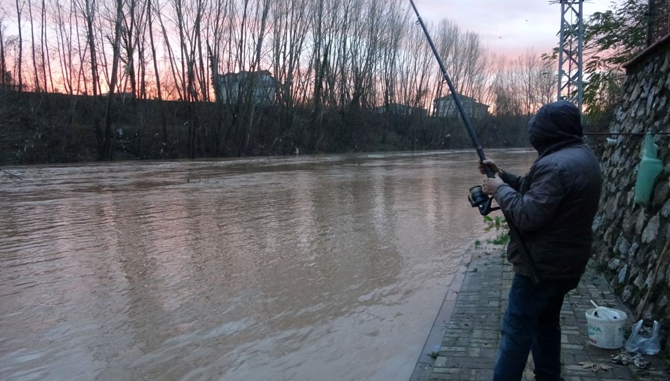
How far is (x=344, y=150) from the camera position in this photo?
54.6 meters

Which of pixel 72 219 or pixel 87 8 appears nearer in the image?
pixel 72 219

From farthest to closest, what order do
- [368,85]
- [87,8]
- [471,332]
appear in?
[368,85] → [87,8] → [471,332]

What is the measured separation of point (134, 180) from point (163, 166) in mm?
10484

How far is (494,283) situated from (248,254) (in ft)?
11.5

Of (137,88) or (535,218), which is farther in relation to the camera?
(137,88)

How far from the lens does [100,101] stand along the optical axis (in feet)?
131

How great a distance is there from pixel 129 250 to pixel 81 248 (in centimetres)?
87

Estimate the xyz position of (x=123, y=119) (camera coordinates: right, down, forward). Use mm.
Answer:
(-16504, -5569, 40174)

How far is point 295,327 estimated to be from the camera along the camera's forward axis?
4.76m

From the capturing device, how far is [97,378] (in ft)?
12.5

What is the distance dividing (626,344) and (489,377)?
1.09 m

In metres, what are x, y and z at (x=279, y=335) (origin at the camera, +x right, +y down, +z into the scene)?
(-0.49, 1.29, 4.59)

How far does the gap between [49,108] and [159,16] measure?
10699 millimetres

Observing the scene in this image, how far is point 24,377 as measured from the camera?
385 centimetres

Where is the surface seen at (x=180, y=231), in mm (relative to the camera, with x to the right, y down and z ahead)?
(-2756, 736, 9215)

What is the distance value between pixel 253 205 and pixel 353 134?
146 ft

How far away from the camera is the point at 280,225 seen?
986 centimetres

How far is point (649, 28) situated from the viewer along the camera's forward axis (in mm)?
6619

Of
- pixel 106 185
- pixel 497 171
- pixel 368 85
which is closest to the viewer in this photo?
pixel 497 171

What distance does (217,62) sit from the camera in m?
41.7

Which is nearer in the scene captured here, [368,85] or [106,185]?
[106,185]

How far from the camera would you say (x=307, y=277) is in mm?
6320
